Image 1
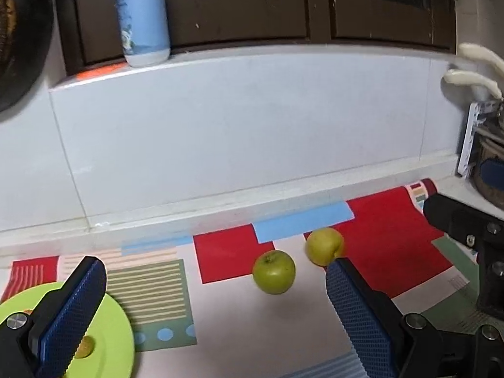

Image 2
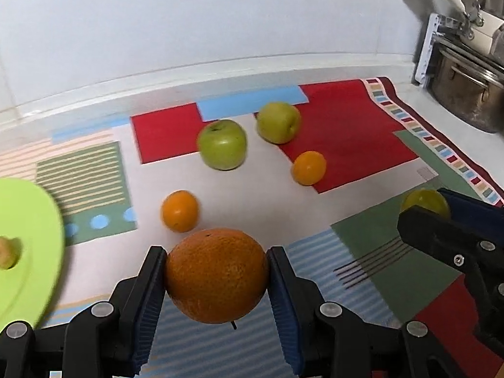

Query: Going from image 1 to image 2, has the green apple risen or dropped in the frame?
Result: Risen.
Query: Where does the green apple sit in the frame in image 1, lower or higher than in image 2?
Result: Lower.
